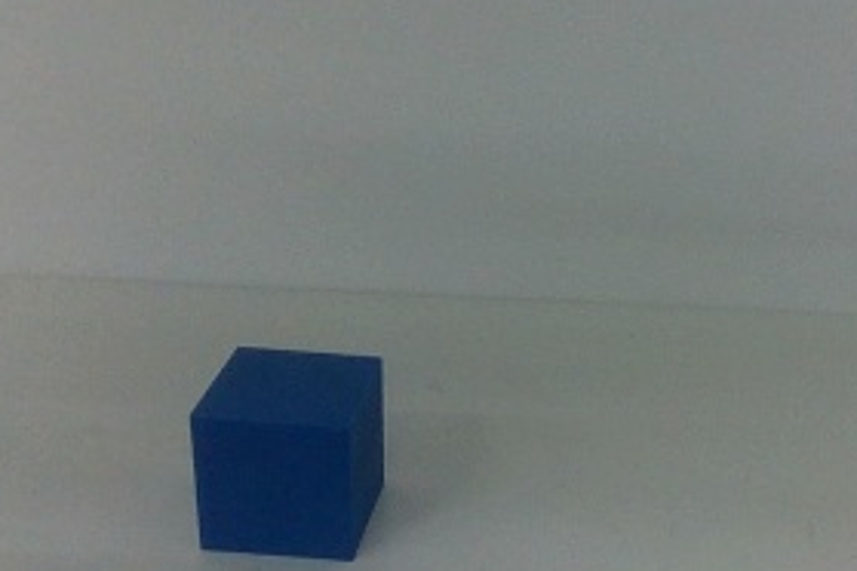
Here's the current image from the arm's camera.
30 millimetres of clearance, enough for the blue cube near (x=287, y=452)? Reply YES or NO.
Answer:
NO
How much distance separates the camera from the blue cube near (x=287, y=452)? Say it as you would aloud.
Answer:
Four hundred thirty-six millimetres
